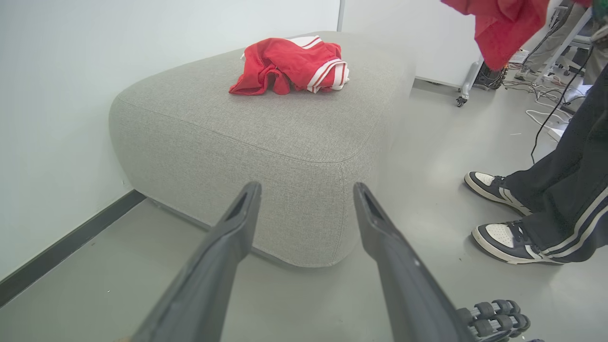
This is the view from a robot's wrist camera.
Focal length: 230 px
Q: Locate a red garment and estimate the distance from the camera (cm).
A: (289,64), 39 cm
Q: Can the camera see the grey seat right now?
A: Yes
